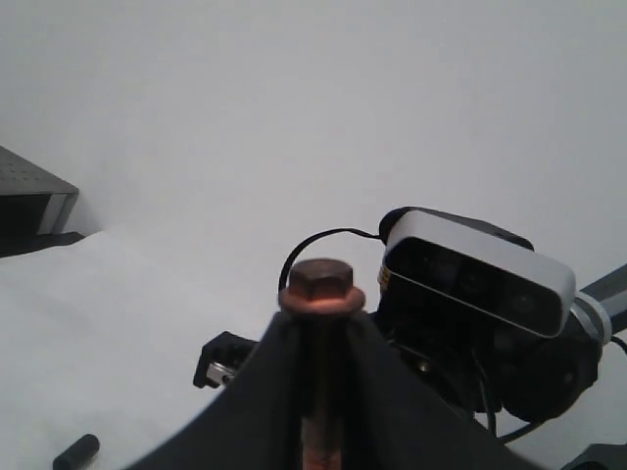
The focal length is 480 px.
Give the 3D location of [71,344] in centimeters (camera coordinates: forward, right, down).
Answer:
(49.9, -24.8, 13.3)

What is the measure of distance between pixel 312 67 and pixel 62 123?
41.9 centimetres

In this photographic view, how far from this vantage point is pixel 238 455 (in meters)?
0.062

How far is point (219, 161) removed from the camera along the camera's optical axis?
0.763m

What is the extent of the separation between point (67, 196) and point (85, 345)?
0.350m

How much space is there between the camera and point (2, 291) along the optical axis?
20.75 inches

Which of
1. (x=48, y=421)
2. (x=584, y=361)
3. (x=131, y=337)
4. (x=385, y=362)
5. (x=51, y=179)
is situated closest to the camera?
(x=385, y=362)

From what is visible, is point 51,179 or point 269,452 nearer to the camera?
point 269,452

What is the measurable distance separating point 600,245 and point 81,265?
0.729 metres

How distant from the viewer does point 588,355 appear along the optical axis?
1.051 feet

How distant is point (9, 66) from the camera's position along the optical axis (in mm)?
794

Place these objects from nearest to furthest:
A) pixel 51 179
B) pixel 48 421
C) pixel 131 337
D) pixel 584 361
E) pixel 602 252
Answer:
1. pixel 584 361
2. pixel 48 421
3. pixel 131 337
4. pixel 602 252
5. pixel 51 179

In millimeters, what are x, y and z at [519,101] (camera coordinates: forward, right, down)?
(696, 293, -162)

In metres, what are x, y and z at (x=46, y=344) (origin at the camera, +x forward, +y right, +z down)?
(0.481, -0.263, 0.128)

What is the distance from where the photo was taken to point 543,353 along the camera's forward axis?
0.314 meters

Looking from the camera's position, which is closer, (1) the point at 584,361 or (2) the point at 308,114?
(1) the point at 584,361

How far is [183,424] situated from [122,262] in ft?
1.150

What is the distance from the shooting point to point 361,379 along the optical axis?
84 millimetres

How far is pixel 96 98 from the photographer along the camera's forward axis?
781 millimetres

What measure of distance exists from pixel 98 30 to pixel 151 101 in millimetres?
136

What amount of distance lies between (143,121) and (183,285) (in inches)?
10.58

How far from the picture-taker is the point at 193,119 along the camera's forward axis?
2.500ft
